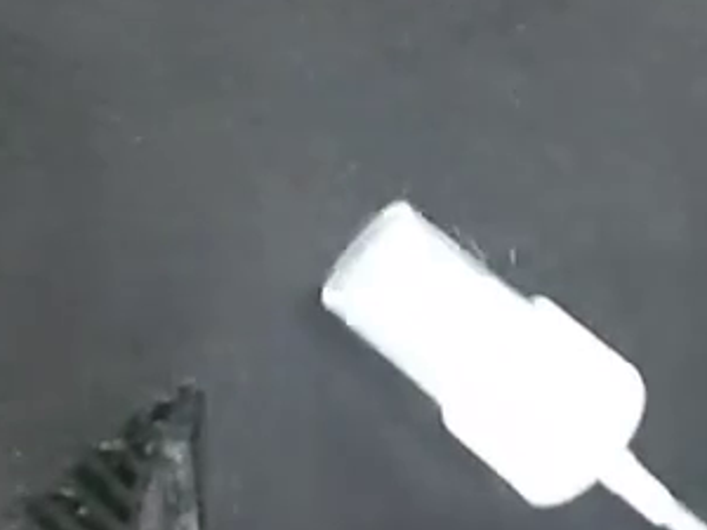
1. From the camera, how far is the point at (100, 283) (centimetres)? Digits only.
15.7
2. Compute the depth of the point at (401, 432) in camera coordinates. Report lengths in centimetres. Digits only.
17.0
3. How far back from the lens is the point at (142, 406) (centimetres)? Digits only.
16.7
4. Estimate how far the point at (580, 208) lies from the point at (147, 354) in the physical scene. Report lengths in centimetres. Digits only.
6.8
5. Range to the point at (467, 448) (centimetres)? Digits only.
17.1
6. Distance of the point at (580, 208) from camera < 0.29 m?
yes
